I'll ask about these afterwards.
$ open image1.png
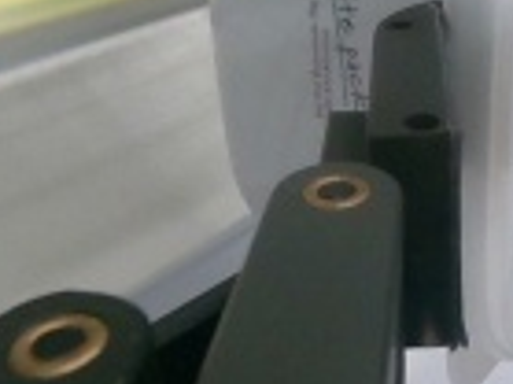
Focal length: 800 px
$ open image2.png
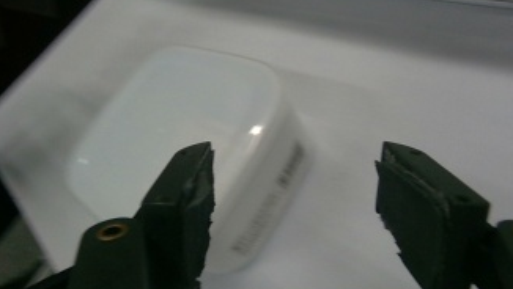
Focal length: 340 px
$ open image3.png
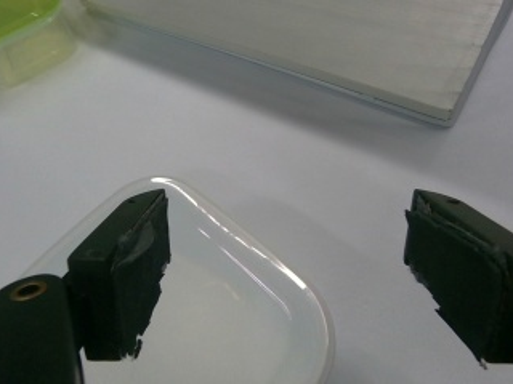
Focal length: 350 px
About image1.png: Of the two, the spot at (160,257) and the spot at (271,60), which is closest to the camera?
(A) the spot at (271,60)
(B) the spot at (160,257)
A
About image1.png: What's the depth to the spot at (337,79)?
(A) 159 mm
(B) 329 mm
A
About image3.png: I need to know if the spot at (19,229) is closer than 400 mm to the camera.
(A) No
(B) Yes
B
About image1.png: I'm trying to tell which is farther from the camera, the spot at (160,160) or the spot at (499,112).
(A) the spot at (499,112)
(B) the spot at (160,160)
B
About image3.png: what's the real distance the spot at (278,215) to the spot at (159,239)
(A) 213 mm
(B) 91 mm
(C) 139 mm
C
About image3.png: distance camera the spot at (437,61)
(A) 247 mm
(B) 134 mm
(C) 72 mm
A
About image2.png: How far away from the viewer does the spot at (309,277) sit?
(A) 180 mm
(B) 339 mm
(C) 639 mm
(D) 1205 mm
A
